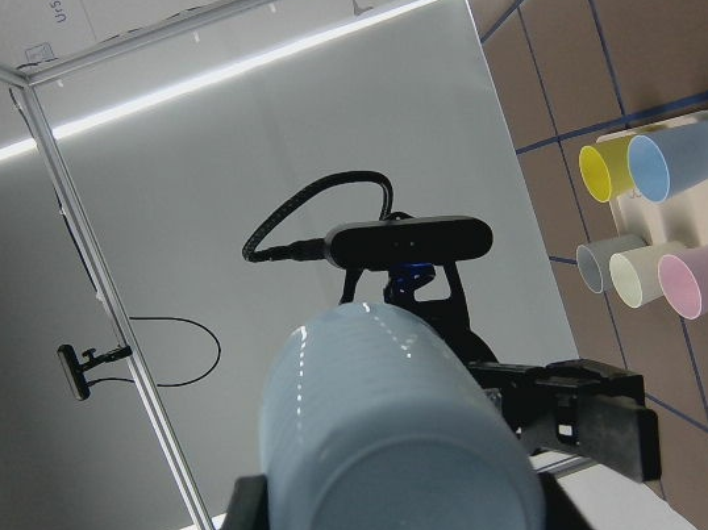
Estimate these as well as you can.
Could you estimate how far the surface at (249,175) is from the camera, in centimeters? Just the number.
235.0
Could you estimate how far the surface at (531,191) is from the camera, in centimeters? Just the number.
128.2
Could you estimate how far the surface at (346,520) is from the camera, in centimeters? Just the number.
12.1
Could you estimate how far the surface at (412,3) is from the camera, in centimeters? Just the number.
230.1
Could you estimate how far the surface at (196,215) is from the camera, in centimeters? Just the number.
236.0
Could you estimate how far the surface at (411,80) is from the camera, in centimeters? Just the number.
233.4
